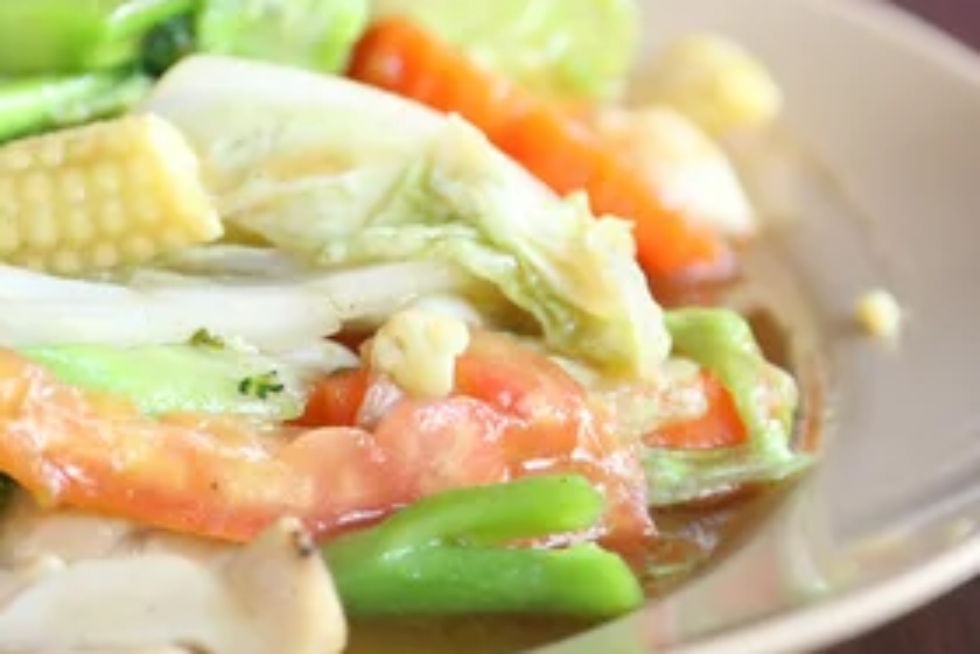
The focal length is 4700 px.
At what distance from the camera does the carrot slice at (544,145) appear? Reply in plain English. The carrot slice at (544,145) has a depth from the camera of 0.596 meters.
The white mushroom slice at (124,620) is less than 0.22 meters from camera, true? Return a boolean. false
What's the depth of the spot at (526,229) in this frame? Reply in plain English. The z-distance from the camera to the spot at (526,229) is 0.559 meters.
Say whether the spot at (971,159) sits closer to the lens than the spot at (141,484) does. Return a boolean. false
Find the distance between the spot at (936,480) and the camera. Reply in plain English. The spot at (936,480) sits 0.529 meters from the camera.
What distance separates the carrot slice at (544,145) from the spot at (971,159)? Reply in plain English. Measured in 3D, the distance from the carrot slice at (544,145) to the spot at (971,159) is 0.057 meters.
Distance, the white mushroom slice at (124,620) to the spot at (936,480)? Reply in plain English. Going straight from the white mushroom slice at (124,620) to the spot at (936,480) covers 0.097 meters.
